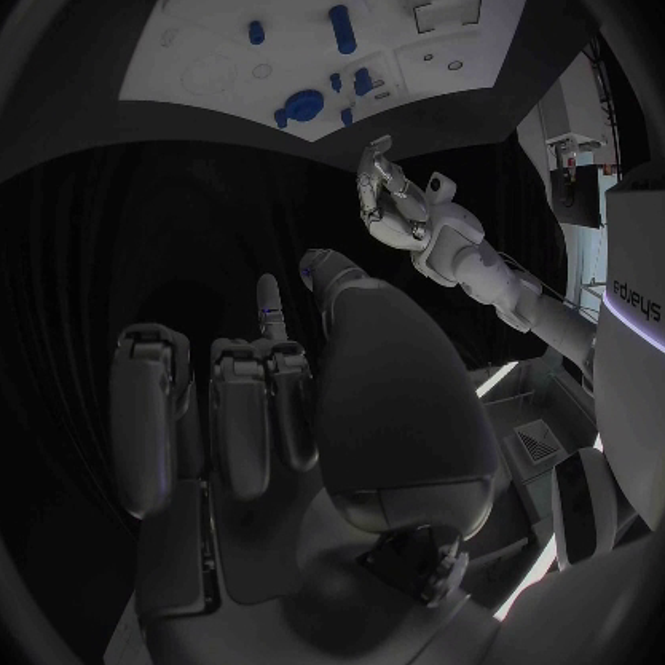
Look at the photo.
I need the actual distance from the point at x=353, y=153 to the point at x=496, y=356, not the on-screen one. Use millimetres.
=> about 1448 mm
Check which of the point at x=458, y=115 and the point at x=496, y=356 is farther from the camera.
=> the point at x=496, y=356
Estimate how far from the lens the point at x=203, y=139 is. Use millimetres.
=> about 261 mm
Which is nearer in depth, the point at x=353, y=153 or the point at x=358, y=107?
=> the point at x=358, y=107
